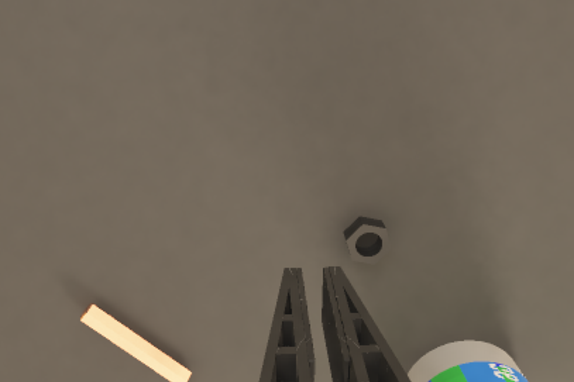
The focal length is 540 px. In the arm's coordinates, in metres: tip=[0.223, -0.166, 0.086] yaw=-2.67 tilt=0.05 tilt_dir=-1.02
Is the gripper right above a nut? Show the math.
Nut: at (375, 248)
Spot straight below the gripper: (296, 205)
Offset right in the picture ≈ 0.033 m
Offset up in the picture ≈ -0.018 m
Picture right, in the arm's axes = (cos(yaw), sin(yaw)) = (cos(-2.67), sin(-2.67)) = (-0.891, -0.454)
Picture up, in the arm's axes = (-sin(yaw), cos(yaw)) = (0.454, -0.891)
Move = offset right · picture right + offset up · picture up = 0.033 · (-0.891, -0.454) + (-0.018) · (0.454, -0.891) = (-0.038, 0.001) m
Target = tip + move = (0.223, -0.166) + (-0.038, 0.001) = (0.185, -0.165) m
Distance to move = √((-0.038)² + 0.001²) = 0.038 m
Lined up (within 0.02 m)? 0.038 ≥ 0.02, so no
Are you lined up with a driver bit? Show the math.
Driver bit: at (136, 344)
Spot straight below the gripper: (296, 205)
Offset right in the picture ≈ -0.068 m
Offset up in the picture ≈ -0.059 m
Picture right, in the arm's axes = (cos(yaw), sin(yaw)) = (cos(-2.67), sin(-2.67)) = (-0.891, -0.454)
Picture up, in the arm's axes = (-sin(yaw), cos(yaw)) = (0.454, -0.891)
Move = offset right · picture right + offset up · picture up = -0.068 · (-0.891, -0.454) + (-0.059) · (0.454, -0.891) = (0.034, 0.083) m
Target = tip + move = (0.223, -0.166) + (0.034, 0.083) = (0.257, -0.083) m
Distance to move = √(0.034² + 0.083²) = 0.090 m
Lined up (within 0.02 m)? 0.090 ≥ 0.02, so no
